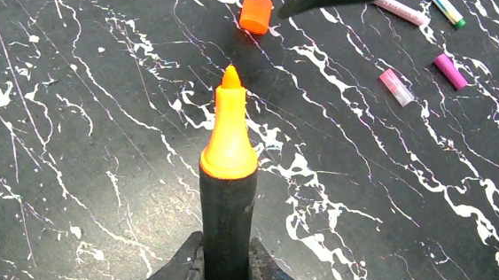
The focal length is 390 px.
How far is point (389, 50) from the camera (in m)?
0.396
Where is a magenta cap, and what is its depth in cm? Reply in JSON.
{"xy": [449, 71], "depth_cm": 40.1}
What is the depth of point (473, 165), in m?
0.384
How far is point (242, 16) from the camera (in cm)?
33.9
